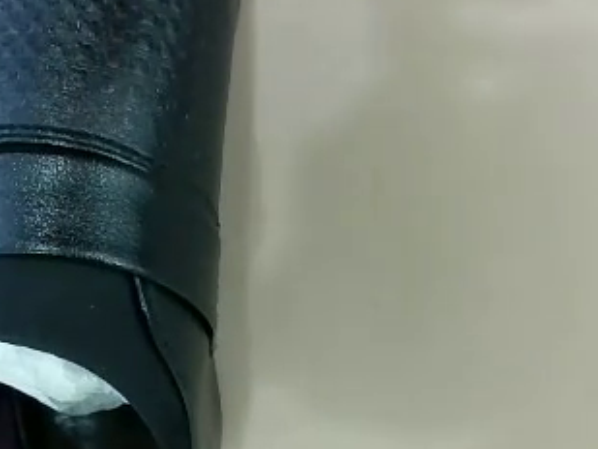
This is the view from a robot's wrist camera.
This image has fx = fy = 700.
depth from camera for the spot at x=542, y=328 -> 22.2 centimeters
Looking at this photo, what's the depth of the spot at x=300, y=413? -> 23.7 centimeters
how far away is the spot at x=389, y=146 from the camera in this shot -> 20.7 centimeters
